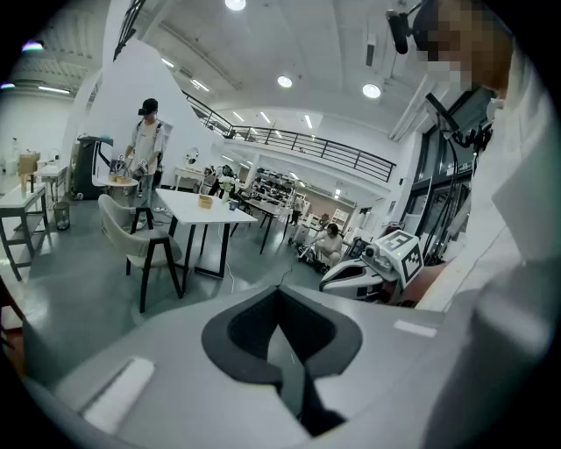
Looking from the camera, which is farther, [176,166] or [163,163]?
[176,166]

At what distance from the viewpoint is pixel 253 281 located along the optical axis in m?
1.468

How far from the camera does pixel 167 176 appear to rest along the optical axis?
3220mm

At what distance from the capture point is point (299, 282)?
177.2 cm

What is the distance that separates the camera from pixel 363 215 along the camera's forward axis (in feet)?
14.624

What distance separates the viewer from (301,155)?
452.4 centimetres

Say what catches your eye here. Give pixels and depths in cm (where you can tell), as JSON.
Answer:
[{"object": "person", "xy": [147, 139]}, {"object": "table", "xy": [188, 209], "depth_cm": 80.4}]

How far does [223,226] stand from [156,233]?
1978 millimetres

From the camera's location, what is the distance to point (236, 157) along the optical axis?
6.327 meters

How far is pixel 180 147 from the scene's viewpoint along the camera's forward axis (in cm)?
322.1

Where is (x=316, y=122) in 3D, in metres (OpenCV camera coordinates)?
(1.753, -4.531, 5.040)

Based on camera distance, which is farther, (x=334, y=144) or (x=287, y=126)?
(x=287, y=126)

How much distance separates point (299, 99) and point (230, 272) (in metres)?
6.447

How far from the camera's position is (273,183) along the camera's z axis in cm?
542.3

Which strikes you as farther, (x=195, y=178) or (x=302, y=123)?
(x=302, y=123)

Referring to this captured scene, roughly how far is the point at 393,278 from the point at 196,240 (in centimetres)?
210.9

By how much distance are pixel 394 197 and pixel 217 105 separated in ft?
29.606

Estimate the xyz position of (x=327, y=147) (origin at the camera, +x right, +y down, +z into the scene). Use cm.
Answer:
(191.7, -285.1, 450.2)
